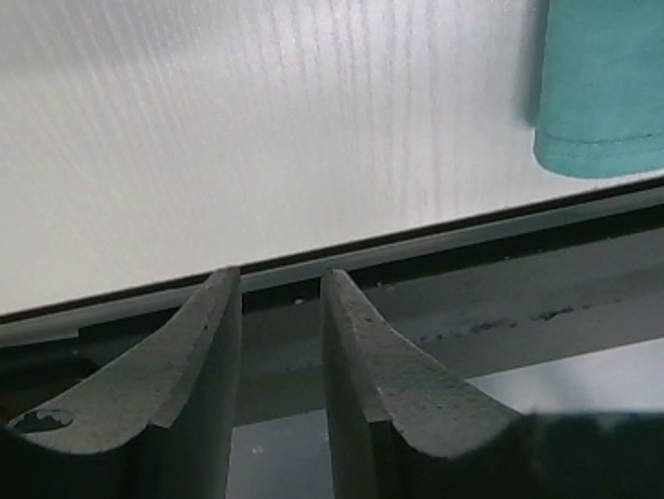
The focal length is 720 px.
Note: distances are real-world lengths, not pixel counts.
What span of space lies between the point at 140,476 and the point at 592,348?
40.4cm

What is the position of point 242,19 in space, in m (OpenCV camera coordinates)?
(-0.024, -0.061, 0.184)

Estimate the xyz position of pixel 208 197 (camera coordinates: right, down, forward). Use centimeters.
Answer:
(-4.3, -1.8, 24.6)

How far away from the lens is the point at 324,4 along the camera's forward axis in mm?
186

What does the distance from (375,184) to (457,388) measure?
0.177m

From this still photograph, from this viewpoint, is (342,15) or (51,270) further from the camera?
(51,270)

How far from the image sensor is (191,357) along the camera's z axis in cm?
9.6

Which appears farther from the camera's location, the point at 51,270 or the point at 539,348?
the point at 539,348

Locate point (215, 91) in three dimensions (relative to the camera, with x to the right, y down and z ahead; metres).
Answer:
(-0.034, -0.046, 0.204)

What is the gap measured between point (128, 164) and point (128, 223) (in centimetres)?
3.3

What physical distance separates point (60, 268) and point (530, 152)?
0.179 metres

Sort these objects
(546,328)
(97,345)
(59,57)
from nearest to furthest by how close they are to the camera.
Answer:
(59,57)
(97,345)
(546,328)

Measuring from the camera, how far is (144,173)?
0.229 metres

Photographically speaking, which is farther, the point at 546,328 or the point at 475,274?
the point at 546,328

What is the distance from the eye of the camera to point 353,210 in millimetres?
271

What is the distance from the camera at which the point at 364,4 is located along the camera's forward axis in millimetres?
188

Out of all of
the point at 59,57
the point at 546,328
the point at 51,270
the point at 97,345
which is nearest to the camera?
the point at 59,57

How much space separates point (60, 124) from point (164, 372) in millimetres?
137

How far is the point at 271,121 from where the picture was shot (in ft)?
0.722

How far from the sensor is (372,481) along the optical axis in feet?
0.253

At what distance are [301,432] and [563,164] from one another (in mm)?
275

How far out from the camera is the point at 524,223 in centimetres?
30.8

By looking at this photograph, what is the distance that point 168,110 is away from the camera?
0.679ft
